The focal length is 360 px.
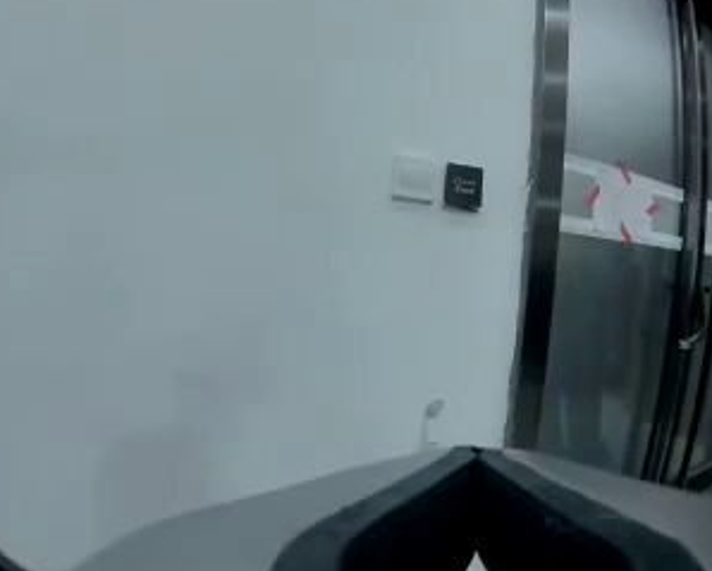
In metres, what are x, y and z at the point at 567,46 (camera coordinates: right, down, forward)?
(0.465, -0.588, 0.664)

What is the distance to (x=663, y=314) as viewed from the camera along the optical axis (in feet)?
3.56

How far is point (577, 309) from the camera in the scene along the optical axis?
998mm

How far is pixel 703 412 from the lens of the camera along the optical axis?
1206mm

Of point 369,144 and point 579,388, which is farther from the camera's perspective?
point 579,388

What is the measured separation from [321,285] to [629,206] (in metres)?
1.08

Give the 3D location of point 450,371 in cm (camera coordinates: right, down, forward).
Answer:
(19.6, 18.7, 74.4)

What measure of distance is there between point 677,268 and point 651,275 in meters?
0.19

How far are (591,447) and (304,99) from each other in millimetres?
1425

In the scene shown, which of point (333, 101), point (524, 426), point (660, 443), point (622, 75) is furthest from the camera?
point (660, 443)

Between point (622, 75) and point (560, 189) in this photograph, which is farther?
point (622, 75)

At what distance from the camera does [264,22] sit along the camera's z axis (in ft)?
2.02

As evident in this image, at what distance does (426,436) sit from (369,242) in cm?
43.6

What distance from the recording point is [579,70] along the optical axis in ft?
2.95

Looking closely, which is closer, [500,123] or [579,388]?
[500,123]

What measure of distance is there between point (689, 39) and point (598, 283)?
125.0cm

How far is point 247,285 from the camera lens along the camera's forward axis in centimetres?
67.0

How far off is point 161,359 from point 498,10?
1.01m

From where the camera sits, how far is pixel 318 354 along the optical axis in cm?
70.1

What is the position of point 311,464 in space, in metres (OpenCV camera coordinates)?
(-0.104, 0.363, 0.720)

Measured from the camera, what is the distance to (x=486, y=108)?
2.275 feet

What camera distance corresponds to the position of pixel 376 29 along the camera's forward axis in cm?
64.4

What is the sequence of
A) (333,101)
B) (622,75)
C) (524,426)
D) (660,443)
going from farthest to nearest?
(660,443), (622,75), (524,426), (333,101)
